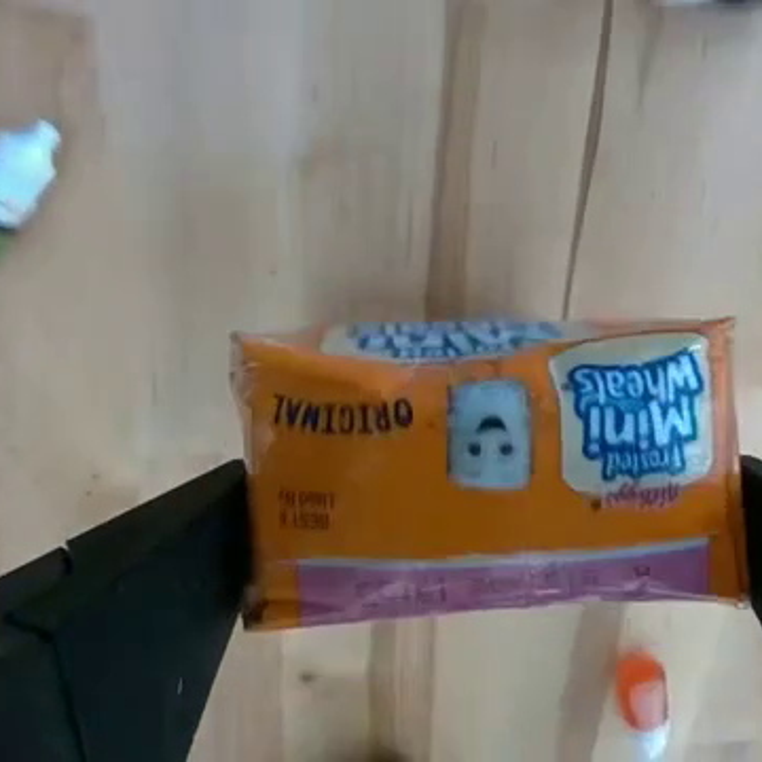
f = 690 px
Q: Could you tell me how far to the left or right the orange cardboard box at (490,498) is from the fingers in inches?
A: left 0.2
